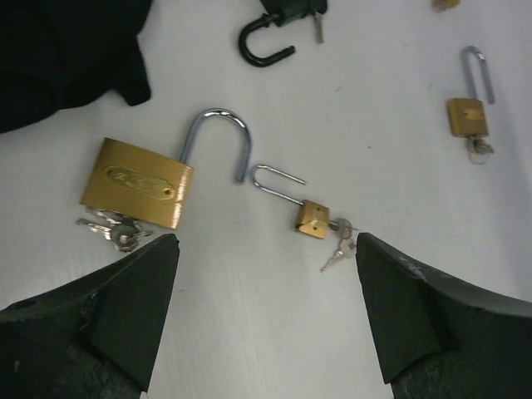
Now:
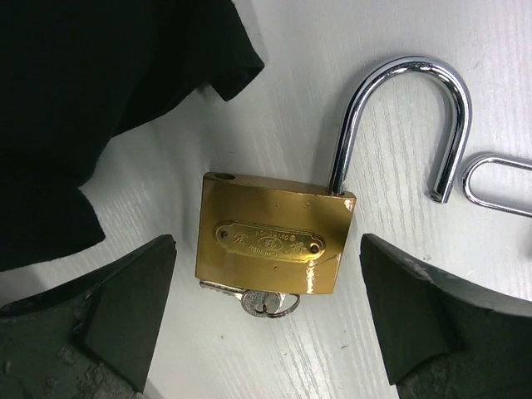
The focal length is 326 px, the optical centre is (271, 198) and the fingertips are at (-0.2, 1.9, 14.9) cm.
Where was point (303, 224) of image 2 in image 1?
[162, 174]
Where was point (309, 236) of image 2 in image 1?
[165, 183]
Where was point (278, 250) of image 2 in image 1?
[144, 187]
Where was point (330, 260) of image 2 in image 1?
[177, 203]
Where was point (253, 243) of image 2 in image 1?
[129, 180]
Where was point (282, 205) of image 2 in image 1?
[151, 160]
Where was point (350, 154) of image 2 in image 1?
[192, 145]
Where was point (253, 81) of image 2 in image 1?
[145, 102]
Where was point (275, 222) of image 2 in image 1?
[145, 169]
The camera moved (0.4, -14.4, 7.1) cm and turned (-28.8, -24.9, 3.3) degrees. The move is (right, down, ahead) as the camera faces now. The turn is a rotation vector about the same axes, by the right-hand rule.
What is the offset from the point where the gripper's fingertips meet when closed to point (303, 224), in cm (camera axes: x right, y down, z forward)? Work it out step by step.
Match in image 1: (162, 174)
Lens distortion: small
Without the rotation = (162, 174) rotated by (28.8, 24.9, -3.3) degrees = (298, -6)
Parallax in y = -6 - 224 = -230 px
Pixels from centre = -6 - 198 = -204 px
Depth = (focal length * move down - pixels from centre * move ahead) / parallax = (326 * (-14.4) - (-204) * 7.1) / (-230) = (-4694.4 - (-1448.4)) / (-230) = -3246 / (-230) = 14.1 cm
Right of the camera = (x - centre x) * depth / focal length = (303 - 271) * 14.1 / 326 = 1.4 cm
Down from the camera = (y - centre y) * depth / focal length = (224 - 198) * 14.1 / 326 = 1.1 cm
From the fingertips = (right, down, depth) - fingertips = (1.4, 1.1, 14.1) - (-0.2, 1.9, 14.9) = (1.6, -0.8, -0.8) cm
Between the fingers? maybe
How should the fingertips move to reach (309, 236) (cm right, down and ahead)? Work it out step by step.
Match in image 1: (165, 183)
Lens distortion: small
Without the rotation = (165, 183) rotated by (28.8, 24.9, -3.3) degrees = (302, 4)
Parallax in y = 4 - 236 = -232 px
Pixels from centre = 4 - 198 = -194 px
Depth = (focal length * move down - pixels from centre * move ahead) / parallax = (326 * (-14.4) - (-194) * 7.1) / (-232) = (-4694.4 - (-1377.4)) / (-232) = -3317 / (-232) = 14.3 cm
Right of the camera = (x - centre x) * depth / focal length = (309 - 271) * 14.3 / 326 = 1.7 cm
Down from the camera = (y - centre y) * depth / focal length = (236 - 198) * 14.3 / 326 = 1.7 cm
From the fingertips = (right, down, depth) - fingertips = (1.7, 1.7, 14.3) - (-0.2, 1.9, 14.9) = (1.9, -0.2, -0.6) cm
Between the fingers? yes
